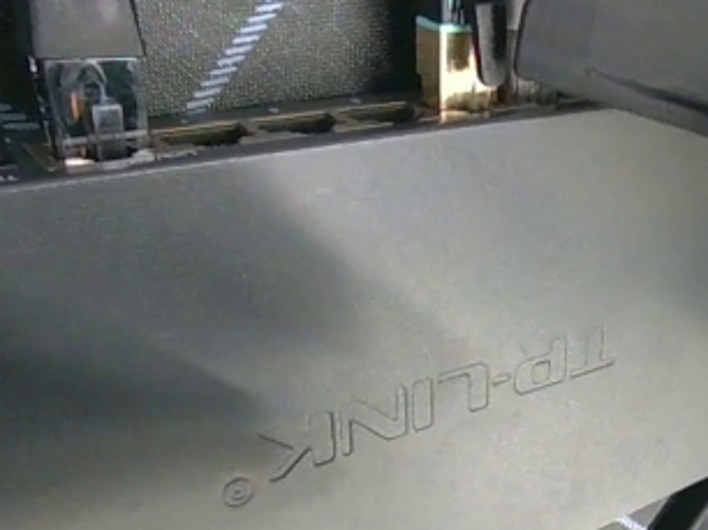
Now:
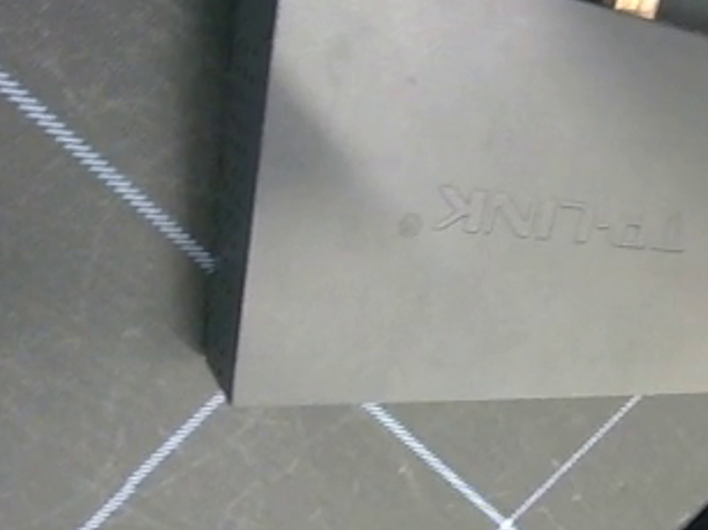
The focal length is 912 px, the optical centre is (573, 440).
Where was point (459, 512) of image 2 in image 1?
out of view
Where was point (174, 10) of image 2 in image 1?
out of view
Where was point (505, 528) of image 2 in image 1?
out of view
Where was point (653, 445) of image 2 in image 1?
out of view
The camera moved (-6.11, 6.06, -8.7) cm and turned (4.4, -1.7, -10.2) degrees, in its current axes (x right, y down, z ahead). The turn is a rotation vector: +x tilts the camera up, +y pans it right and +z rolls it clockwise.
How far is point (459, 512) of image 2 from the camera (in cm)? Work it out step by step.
In image 1: out of view, so can't triangulate
Depth ≈ 29.1 cm
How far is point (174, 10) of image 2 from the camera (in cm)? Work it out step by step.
In image 1: out of view, so can't triangulate
Depth ≈ 17.8 cm
